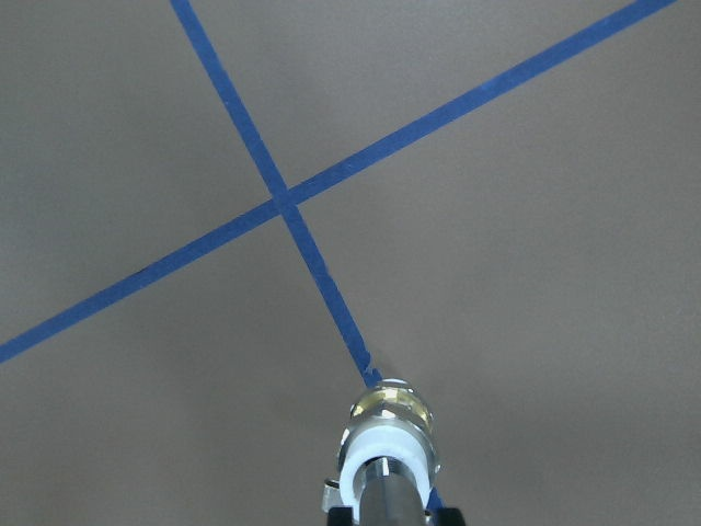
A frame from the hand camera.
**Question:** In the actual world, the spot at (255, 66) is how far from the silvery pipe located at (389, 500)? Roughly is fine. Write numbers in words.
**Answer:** Two hundred thirty-nine millimetres

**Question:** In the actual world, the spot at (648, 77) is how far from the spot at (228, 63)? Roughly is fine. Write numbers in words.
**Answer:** Two hundred thirty millimetres

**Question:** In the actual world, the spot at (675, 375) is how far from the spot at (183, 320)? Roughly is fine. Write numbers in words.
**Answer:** Two hundred seventy-two millimetres

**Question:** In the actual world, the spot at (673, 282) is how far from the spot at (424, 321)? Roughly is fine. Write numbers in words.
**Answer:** One hundred thirty millimetres

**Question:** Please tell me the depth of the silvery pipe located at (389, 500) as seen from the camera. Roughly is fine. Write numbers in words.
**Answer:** One hundred sixty-two millimetres

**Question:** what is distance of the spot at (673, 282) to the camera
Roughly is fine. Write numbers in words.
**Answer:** Two hundred sixty-four millimetres

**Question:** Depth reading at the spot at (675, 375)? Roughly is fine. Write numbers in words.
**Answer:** Two hundred sixty-five millimetres

